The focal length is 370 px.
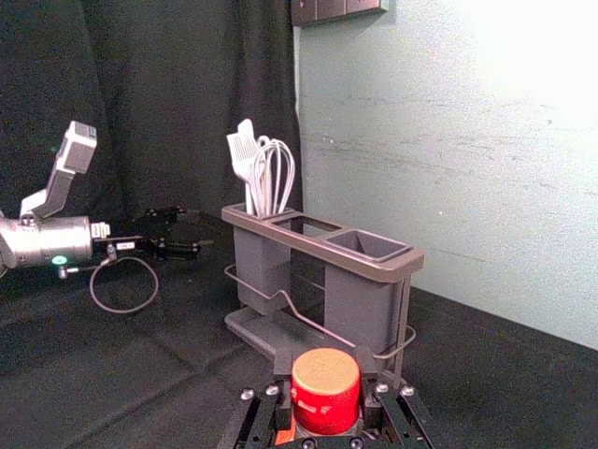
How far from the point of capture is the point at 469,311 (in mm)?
499

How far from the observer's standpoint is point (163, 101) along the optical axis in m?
0.860

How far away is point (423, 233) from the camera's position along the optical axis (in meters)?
0.872

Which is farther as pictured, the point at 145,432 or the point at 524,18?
the point at 524,18

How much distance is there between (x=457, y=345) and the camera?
1.445 feet

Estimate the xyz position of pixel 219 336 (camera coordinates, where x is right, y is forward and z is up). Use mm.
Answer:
(-98, 455, -137)

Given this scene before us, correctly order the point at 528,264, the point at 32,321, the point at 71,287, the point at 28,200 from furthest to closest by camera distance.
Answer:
the point at 528,264 > the point at 71,287 > the point at 32,321 > the point at 28,200

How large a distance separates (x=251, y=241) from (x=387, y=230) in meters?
0.595

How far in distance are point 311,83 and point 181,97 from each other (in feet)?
1.107

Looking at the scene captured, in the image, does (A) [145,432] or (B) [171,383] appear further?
(B) [171,383]

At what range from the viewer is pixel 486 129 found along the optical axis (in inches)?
28.32

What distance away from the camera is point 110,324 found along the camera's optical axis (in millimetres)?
478

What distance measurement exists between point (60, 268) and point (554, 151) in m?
0.804

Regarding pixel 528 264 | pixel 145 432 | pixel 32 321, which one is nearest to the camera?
pixel 145 432

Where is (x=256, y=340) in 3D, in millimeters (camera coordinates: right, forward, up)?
(-49, 434, -135)

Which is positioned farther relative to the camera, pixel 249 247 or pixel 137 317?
pixel 137 317

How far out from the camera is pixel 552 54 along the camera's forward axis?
2.037 feet

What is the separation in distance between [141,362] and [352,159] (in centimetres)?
70.5

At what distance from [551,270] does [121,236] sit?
0.758 m

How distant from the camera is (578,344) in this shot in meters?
0.431

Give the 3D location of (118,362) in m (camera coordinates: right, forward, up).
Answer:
(-0.204, 0.414, -0.156)

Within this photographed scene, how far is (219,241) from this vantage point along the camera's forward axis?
70.9 cm

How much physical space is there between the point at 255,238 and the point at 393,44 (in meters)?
0.623
